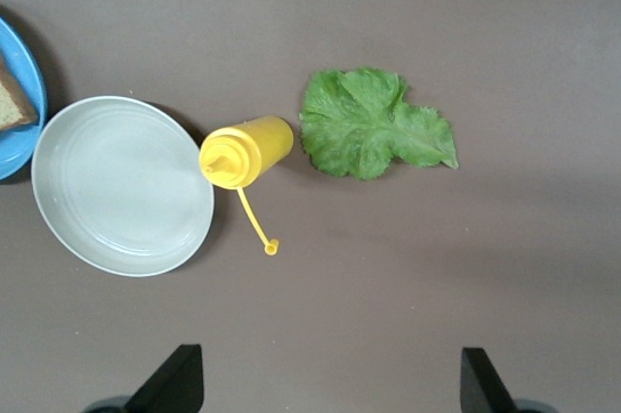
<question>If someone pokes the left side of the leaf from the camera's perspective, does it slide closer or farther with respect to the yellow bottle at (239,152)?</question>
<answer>farther</answer>
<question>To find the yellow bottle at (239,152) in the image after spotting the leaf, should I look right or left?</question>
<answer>left</answer>
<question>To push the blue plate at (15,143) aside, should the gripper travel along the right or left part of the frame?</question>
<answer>left</answer>
